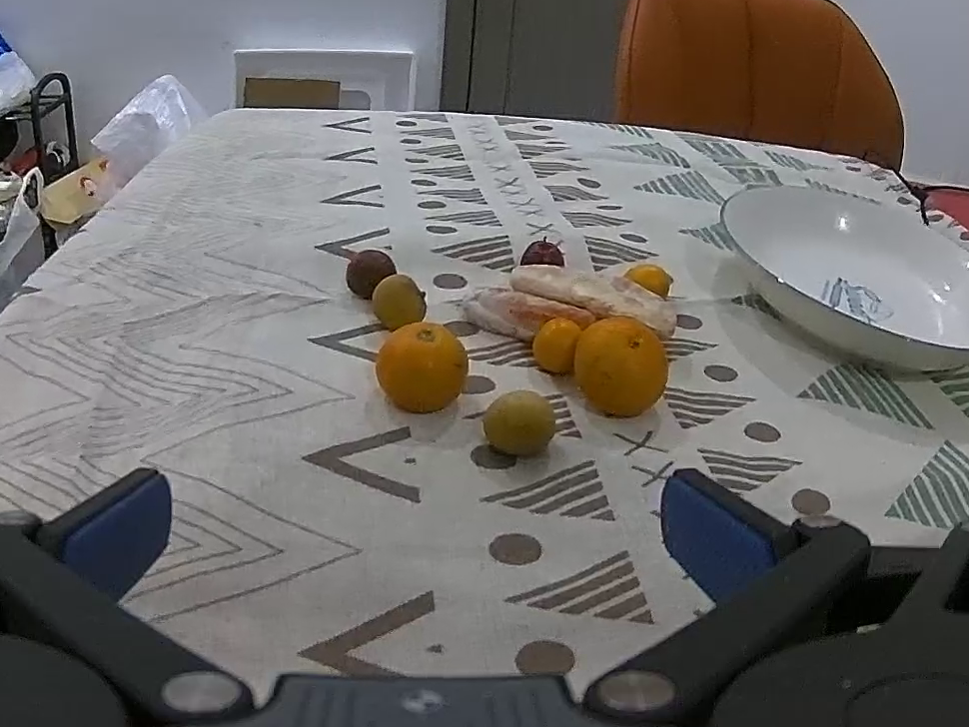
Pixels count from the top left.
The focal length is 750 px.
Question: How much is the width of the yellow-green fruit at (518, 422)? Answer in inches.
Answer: About 1.1 inches, judging by the image.

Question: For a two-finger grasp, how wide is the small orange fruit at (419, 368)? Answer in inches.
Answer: 1.5 inches or so.

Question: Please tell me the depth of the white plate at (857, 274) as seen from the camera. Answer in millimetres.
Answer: About 449 millimetres.

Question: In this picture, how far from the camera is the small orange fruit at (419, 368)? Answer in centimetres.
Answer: About 30.7 centimetres from the camera.

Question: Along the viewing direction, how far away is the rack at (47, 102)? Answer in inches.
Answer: I'd say 70.1 inches.

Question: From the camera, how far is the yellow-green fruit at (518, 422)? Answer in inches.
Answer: 11.5 inches, roughly.

